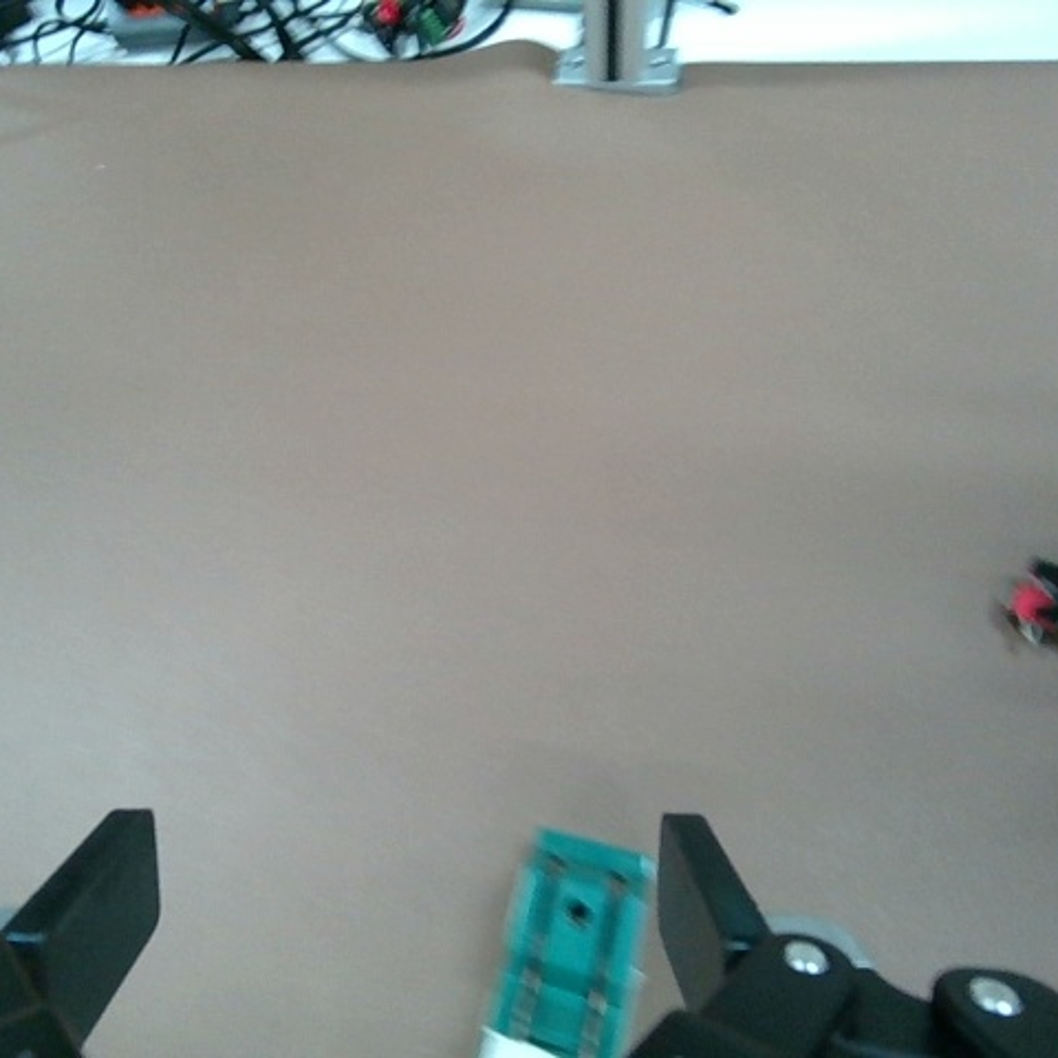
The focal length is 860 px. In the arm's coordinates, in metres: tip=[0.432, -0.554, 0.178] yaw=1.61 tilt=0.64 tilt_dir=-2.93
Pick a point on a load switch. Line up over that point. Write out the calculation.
Load switch: pixel (576, 951)
Spot straight below the gripper: (499, 953)
Gap right in the image ≈ 0.030 m
Gap up in the image ≈ -0.004 m
Image right, in the arm's axes = (cos(yaw), sin(yaw)) = (cos(1.61), sin(1.61)) = (-0.039, 0.999)
Image up, in the arm's axes = (-sin(yaw), cos(yaw)) = (-0.999, -0.039)
Move = gap right × image right + gap up × image up = 0.030 × (-0.039, 0.999) + (-0.004) × (-0.999, -0.039) = (0.003, 0.030) m
Goal = tip + move = (0.432, -0.554) + (0.003, 0.030) = (0.435, -0.524) m
Distance to move = √(0.003² + 0.030²) = 0.030 m
Lined up before the move (within 0.02 m)? 0.030 ≥ 0.02, so no
